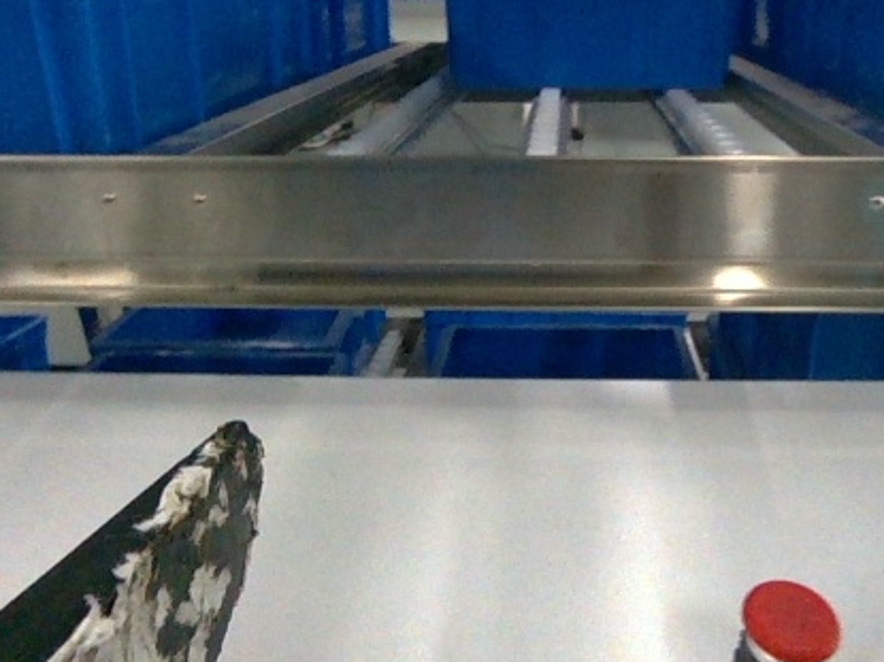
Question: Tell me how much farther the gripper must advance to line up with the red button at (784, 650). Tell me briefly.
Answer: Still 13.0 cm.

Question: In the wrist camera image, what side-to-side and up-down translation aligns the tool tip with the red button at (784, 650)? Answer in a sentence.
Answer: 8.5 cm to the right and 22.8 cm down should do it.

